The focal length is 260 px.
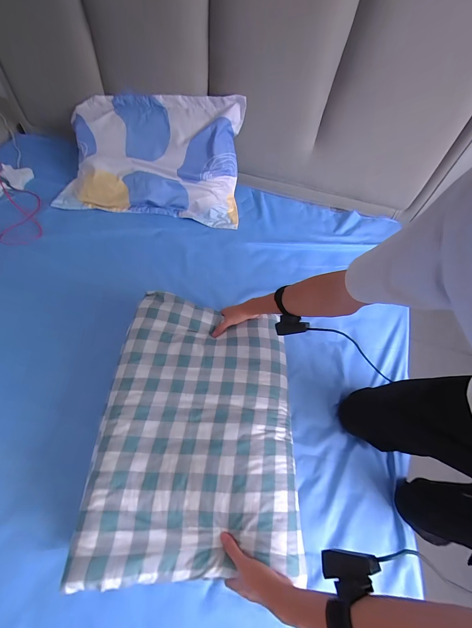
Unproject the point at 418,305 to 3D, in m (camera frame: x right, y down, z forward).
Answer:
(0.236, -0.011, 0.338)

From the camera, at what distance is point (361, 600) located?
0.31 meters

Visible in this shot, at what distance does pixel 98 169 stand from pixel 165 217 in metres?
0.31

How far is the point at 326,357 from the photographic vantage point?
0.79 meters

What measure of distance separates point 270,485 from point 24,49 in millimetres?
1748

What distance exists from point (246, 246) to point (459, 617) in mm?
902

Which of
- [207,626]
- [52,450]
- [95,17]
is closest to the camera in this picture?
[207,626]

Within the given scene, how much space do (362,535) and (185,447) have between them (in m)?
0.44

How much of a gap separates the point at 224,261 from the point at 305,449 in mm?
637

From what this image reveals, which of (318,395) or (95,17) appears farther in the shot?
(95,17)

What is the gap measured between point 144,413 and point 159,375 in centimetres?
8.6

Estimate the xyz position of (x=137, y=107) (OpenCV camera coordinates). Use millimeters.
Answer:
(-362, -762, 965)

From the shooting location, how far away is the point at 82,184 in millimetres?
1021

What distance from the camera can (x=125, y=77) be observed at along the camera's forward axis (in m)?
1.12

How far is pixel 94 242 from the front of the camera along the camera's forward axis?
0.99 m

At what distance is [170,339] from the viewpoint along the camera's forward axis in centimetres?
64.6

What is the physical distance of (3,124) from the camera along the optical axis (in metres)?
1.21

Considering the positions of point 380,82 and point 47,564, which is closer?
point 47,564

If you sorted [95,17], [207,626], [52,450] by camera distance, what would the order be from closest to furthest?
1. [207,626]
2. [52,450]
3. [95,17]

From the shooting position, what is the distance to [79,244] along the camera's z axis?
97.7cm

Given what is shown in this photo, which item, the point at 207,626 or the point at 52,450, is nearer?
the point at 207,626

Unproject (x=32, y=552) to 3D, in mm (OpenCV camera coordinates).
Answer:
(-410, 481, 528)

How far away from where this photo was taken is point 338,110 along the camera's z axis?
975 millimetres
